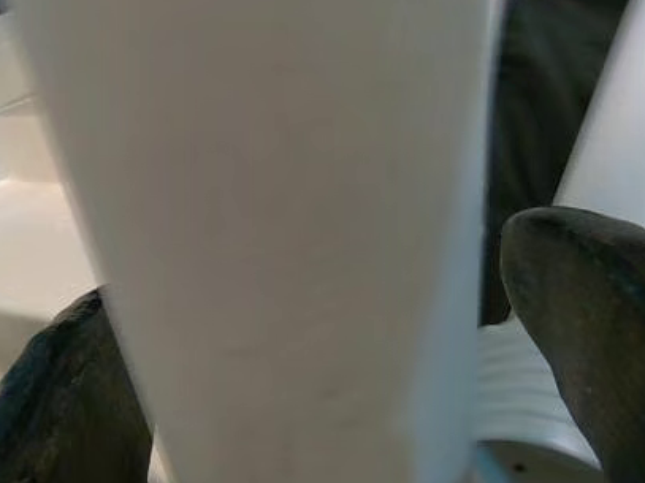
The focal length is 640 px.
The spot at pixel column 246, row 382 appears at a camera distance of 6.7 cm.
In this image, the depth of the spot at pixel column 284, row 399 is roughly 6.8 cm.
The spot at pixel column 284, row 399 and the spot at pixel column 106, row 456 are 2.0 cm apart.
